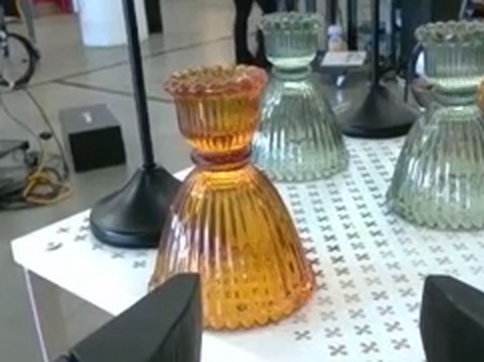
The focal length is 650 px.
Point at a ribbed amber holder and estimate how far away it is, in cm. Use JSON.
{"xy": [231, 235], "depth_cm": 25.2}
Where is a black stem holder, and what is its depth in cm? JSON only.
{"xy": [127, 215], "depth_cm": 32.8}
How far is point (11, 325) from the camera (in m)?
2.049
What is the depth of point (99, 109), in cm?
357.6
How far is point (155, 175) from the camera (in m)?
0.337
